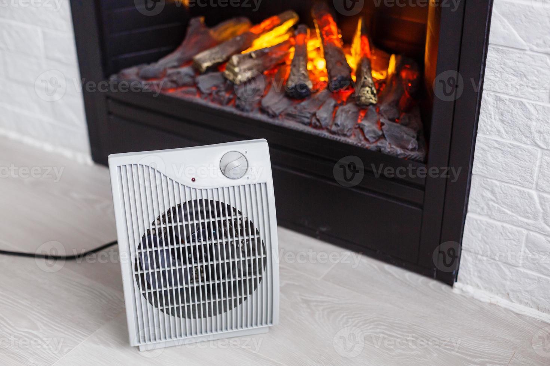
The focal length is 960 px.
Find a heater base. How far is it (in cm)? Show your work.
Location: (204, 338)
Endpoints: (139, 348), (269, 328)
Size in the image = sqrt((269 - 139)^2 + (348 - 328)^2) = 132 px
Actual size: about 18.1 cm
Depth = focal length * actual size / size in the image = 960 * 18.1 / 132 = 131.6 cm
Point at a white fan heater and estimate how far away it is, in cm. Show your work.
Location: (196, 241)
Endpoints: (195, 147), (198, 340)
Size in the image = sqrt((198 - 195)^2 + (340 - 147)^2) = 193 px
Actual size: about 25.0 cm
Depth = focal length * actual size / size in the image = 960 * 25.0 / 193 = 124.4 cm
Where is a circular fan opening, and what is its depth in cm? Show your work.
Location: (200, 259)
Endpoints: (136, 280), (260, 240)
Size in the image = sqrt((260 - 136)^2 + (280 - 240)^2) = 130 px
Actual size: about 17.1 cm
Depth = focal length * actual size / size in the image = 960 * 17.1 / 130 = 126.3 cm
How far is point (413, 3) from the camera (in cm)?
152.2
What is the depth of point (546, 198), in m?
1.313
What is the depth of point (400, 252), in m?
1.477
